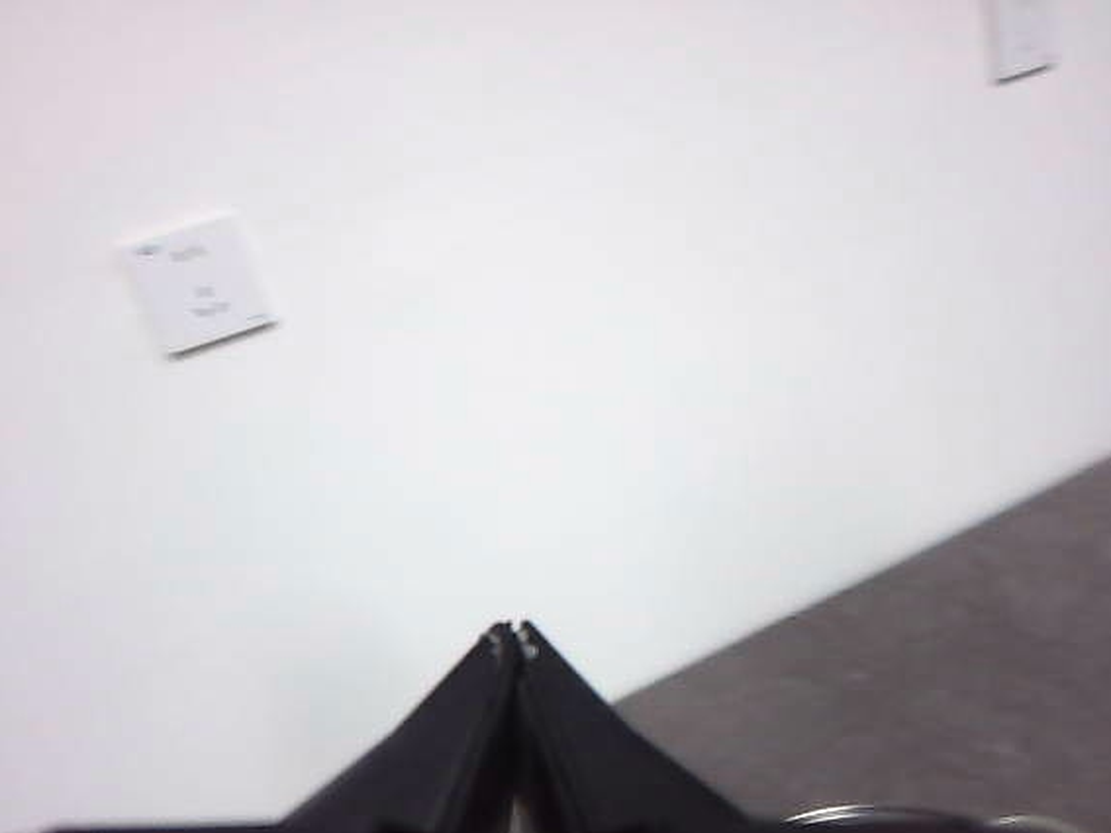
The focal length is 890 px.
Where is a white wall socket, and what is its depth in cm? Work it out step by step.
Location: (198, 283)
Endpoints: (173, 225), (219, 343)
Size in the image = √((219 - 173)² + (343 - 225)²) = 127 px
Actual size ≈ 9.3 cm
Depth = focal length × actual size / size in the image = 890 × 9.3 / 127 = 65.2 cm
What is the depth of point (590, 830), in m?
0.076
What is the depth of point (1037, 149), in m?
0.933
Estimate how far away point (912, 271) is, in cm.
91.5
